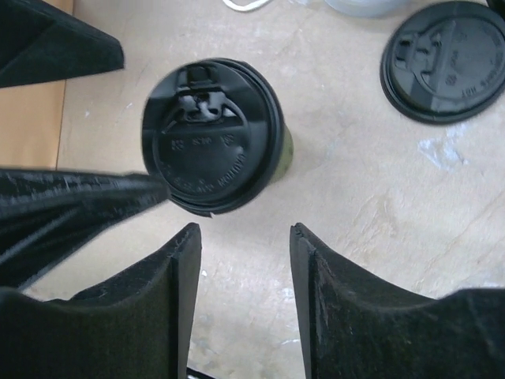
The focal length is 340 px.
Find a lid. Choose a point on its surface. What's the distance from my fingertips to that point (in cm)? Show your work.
Where the fingertips would meet: pixel (244, 230), depth ≈ 15.0 cm
Lid: pixel (450, 51), depth ≈ 24.3 cm
Ahead = object depth - fingertip depth = 24.3 - 15.0 = 9.3 cm
Right of the fingertips ≈ 14.6 cm
Down from the fingertips ≈ -11.8 cm
Straight-line distance = √(ahead² + right² + down²) = √(9.3² + 14.6² + (-11.8)²) = 20.9 cm
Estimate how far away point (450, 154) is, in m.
0.258
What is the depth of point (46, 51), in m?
0.152
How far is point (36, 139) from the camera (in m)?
0.351
